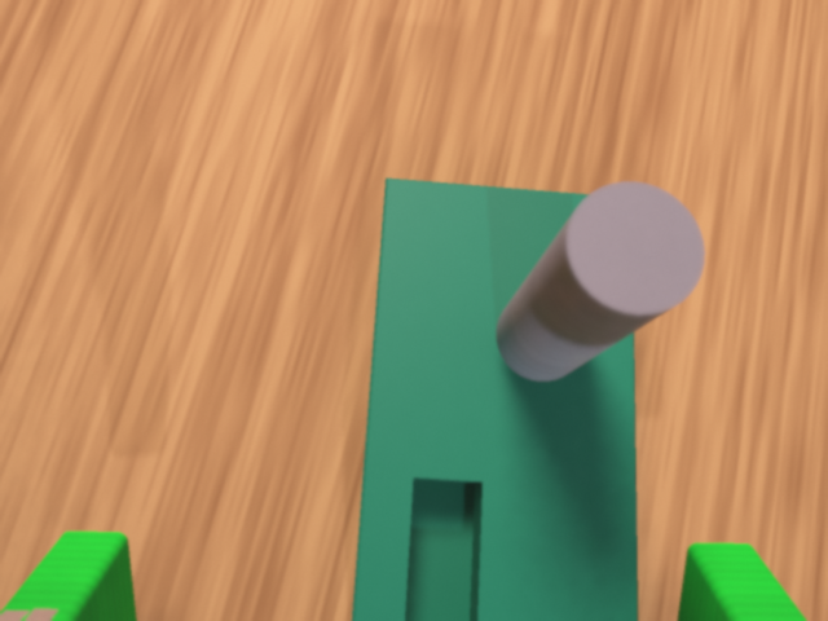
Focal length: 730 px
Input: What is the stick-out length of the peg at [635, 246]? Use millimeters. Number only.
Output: 49
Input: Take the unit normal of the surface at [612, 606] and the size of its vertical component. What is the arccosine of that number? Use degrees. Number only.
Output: 0
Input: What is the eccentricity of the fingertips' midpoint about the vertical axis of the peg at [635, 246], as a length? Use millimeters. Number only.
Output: 48
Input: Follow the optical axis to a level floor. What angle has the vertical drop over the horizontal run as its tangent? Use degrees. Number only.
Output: 75
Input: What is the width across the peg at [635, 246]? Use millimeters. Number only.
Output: 16
